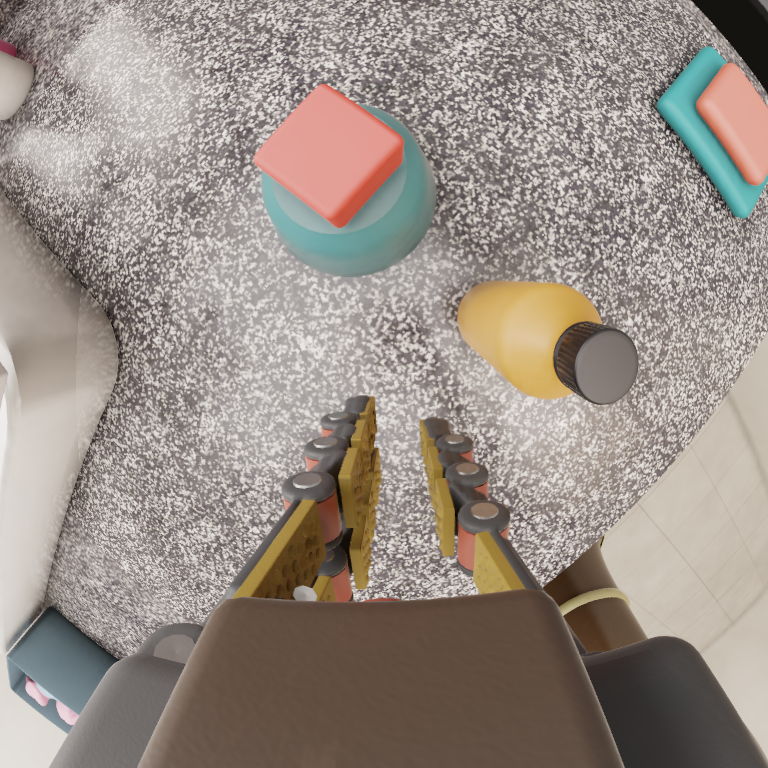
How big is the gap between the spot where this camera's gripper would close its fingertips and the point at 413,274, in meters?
0.142

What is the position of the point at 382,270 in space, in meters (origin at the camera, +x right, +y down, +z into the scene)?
(-0.001, -0.076, 0.256)

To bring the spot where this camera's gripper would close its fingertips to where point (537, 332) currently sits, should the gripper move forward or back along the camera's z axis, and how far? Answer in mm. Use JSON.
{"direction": "back", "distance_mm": 24}

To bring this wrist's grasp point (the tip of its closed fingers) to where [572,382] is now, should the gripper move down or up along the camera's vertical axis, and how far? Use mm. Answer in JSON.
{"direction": "up", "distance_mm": 31}

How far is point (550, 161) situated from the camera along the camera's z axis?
234mm

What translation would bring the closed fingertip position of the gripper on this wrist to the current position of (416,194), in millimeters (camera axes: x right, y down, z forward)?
(11, -131, 26)

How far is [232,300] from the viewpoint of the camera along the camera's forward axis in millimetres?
267

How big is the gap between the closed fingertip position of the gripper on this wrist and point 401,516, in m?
0.164

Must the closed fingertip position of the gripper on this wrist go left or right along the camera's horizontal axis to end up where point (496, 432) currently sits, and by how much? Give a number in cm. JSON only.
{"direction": "right", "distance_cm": 7.9}

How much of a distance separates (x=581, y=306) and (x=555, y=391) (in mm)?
37

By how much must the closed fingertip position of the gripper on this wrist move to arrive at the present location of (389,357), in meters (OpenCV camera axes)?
(-0.003, -0.049, 0.109)

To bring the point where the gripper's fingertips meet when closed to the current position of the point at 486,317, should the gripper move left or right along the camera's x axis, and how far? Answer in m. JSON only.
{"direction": "right", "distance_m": 0.042}

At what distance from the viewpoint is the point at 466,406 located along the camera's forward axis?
0.283m

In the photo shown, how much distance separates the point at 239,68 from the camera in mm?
218

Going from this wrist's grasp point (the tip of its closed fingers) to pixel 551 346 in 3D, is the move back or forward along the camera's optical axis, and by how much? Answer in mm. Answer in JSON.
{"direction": "back", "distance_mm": 29}

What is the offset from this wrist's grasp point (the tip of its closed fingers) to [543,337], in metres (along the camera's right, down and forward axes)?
(0.054, -0.048, -0.026)

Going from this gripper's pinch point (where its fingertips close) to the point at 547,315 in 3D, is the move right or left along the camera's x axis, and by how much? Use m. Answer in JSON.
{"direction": "right", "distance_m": 0.057}

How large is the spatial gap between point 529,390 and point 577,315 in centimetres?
3.8

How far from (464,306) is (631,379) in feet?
0.466

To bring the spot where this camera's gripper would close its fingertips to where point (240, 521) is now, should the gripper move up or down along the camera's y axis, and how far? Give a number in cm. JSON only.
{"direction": "down", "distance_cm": 9.1}
